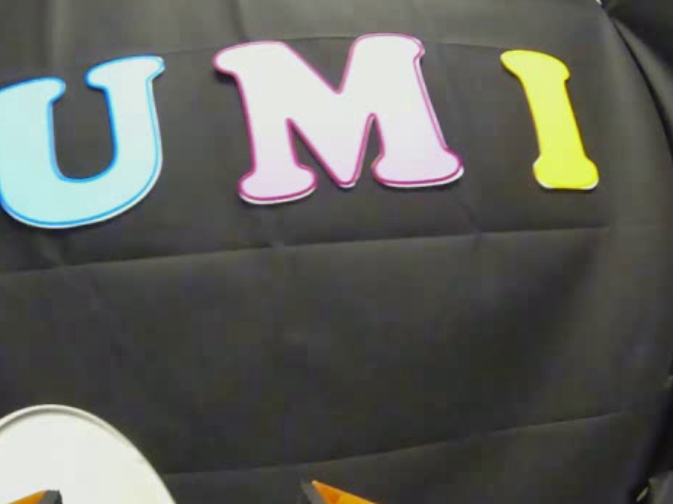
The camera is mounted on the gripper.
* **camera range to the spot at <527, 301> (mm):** 184
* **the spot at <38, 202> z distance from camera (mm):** 151
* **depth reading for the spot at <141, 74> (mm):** 162
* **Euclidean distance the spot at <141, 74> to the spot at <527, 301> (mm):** 186
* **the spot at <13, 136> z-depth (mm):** 150
